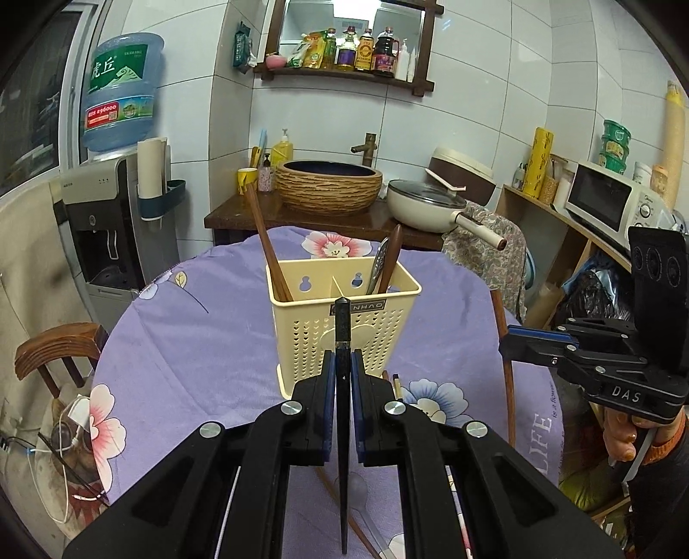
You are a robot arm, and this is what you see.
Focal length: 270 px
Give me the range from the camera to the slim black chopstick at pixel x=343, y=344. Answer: about 5 in
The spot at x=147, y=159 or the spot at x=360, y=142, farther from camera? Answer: the spot at x=360, y=142
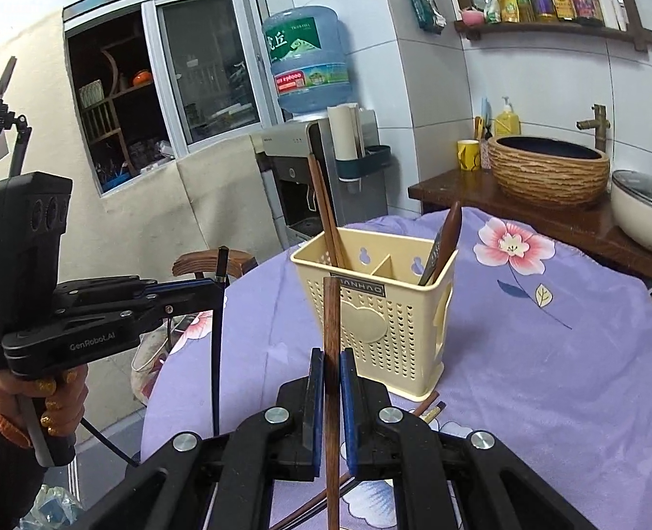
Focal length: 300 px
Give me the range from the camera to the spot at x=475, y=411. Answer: about 10 in
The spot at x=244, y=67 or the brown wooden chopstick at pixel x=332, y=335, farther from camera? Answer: the spot at x=244, y=67
